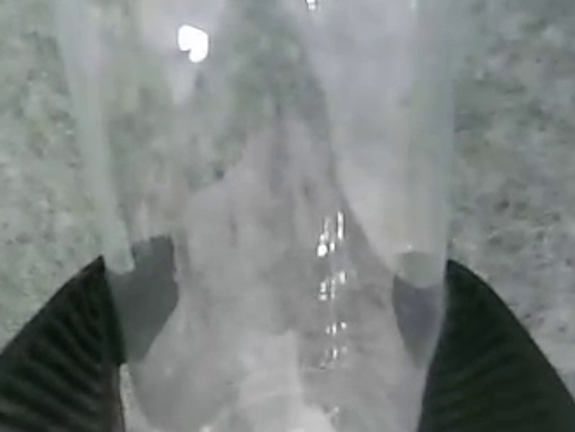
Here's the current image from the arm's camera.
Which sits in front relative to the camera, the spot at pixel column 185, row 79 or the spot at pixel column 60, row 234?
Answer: spot at pixel column 185, row 79
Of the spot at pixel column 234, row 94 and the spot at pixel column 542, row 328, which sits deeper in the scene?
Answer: spot at pixel column 542, row 328
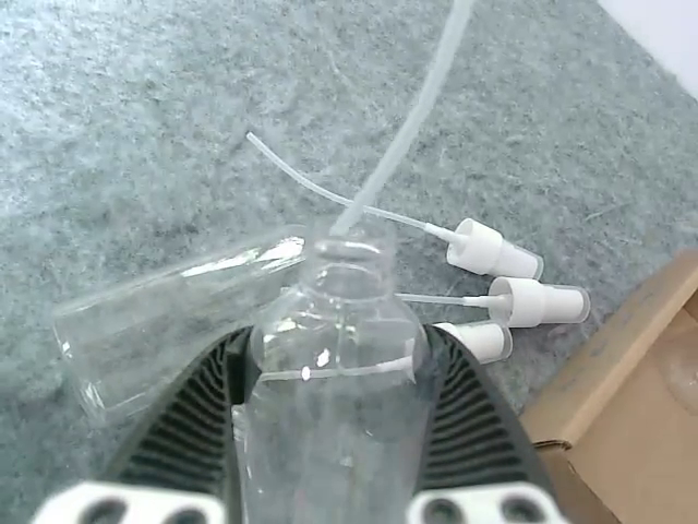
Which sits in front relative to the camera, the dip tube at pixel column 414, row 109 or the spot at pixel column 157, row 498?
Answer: spot at pixel column 157, row 498
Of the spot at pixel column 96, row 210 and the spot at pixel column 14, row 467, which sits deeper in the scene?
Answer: spot at pixel column 96, row 210
